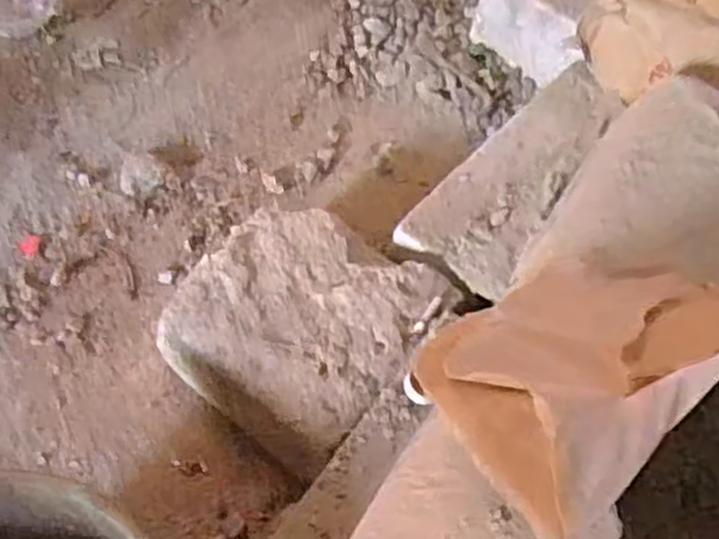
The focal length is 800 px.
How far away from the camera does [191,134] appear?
2.819 ft

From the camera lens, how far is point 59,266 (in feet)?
2.44

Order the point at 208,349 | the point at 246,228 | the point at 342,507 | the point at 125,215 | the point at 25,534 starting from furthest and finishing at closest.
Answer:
1. the point at 125,215
2. the point at 246,228
3. the point at 208,349
4. the point at 342,507
5. the point at 25,534

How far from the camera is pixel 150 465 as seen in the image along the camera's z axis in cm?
65.8

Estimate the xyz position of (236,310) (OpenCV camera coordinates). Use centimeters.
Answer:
(-10.2, 3.4, 64.8)

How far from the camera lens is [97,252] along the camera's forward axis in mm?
761

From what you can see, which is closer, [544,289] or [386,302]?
[544,289]

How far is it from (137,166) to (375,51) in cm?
32.1

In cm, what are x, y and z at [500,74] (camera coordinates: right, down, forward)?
(15.5, -22.1, 96.7)

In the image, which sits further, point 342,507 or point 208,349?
point 208,349

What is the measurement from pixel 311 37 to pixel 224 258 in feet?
1.30

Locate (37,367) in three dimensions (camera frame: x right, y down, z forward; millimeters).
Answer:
(-291, 88, 683)

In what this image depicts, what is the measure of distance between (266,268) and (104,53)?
0.40 m

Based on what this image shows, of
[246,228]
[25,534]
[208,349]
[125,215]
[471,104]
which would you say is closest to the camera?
[25,534]

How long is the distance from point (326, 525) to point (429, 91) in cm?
55.2

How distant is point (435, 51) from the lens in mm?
977

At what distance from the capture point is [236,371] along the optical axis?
0.62 meters

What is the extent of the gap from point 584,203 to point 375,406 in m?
0.21

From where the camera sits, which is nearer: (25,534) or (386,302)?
(25,534)

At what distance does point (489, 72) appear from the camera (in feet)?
3.18

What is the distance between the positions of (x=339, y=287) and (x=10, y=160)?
0.39 m

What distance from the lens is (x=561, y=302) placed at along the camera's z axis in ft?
1.70

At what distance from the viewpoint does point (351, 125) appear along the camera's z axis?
0.91m
